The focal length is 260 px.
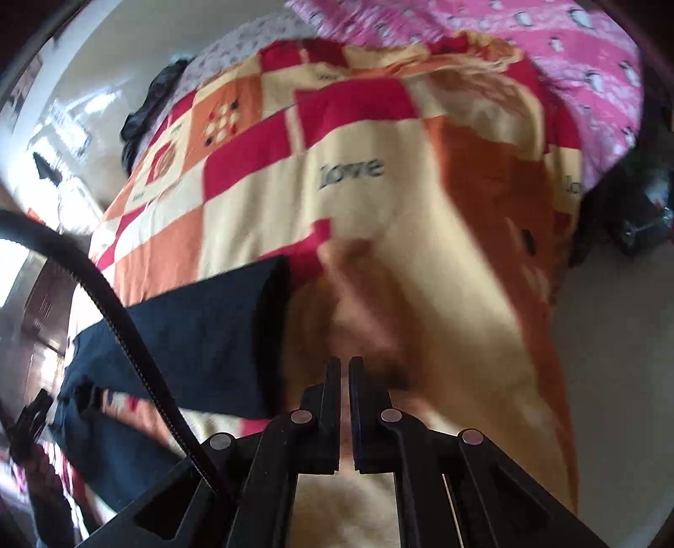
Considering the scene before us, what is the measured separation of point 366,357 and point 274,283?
0.274 ft

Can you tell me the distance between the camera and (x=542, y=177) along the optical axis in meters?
0.227

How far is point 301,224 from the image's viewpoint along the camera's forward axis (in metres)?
0.206

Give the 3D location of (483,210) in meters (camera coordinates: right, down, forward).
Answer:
(0.100, -0.061, 0.152)

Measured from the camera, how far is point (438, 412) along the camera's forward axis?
10.1 cm

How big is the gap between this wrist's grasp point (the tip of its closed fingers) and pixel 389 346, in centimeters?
2.8

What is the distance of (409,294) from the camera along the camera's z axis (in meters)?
0.141

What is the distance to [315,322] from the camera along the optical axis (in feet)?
0.514

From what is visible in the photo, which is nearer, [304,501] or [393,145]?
[304,501]

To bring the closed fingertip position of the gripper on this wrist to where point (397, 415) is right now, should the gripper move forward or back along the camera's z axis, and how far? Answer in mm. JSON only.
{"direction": "back", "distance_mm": 50}

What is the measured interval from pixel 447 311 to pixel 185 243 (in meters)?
0.281

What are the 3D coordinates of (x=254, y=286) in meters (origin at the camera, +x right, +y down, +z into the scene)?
(-0.058, -0.009, 0.174)

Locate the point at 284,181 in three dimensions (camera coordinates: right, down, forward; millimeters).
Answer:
(-51, -111, 224)

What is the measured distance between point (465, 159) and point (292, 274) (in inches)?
6.70

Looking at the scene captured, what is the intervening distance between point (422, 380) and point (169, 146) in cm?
91.6

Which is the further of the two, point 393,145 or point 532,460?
point 393,145

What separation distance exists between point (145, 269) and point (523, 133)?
0.524 m

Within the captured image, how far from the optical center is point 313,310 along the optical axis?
16.3 cm

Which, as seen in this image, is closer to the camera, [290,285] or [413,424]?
[413,424]

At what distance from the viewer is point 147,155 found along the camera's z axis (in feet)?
2.117

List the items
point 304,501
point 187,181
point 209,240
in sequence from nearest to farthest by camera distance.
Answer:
point 304,501 < point 209,240 < point 187,181

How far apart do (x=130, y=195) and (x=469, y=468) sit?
3.188 ft

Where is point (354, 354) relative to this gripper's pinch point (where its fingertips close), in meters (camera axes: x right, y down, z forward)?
(0.007, -0.007, 0.006)

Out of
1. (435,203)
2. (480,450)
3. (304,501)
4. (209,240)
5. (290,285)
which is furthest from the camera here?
(209,240)

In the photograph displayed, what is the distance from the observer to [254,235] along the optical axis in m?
0.224

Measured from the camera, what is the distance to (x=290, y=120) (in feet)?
0.753

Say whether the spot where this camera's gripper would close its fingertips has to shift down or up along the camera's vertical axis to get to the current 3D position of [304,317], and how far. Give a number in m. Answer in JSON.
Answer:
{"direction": "up", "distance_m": 0.025}
